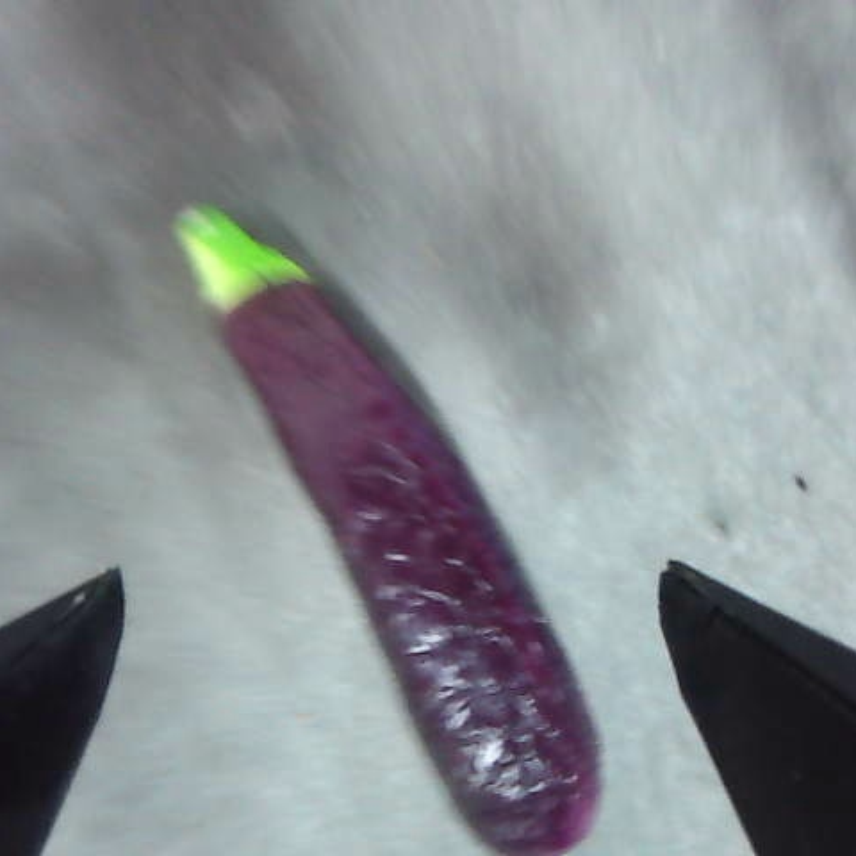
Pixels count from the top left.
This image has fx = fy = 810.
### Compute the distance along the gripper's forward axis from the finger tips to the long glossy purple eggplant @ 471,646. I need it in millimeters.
37

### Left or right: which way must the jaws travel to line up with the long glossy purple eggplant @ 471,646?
right

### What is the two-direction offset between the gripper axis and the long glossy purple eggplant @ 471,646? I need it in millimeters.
right 17, then down 37

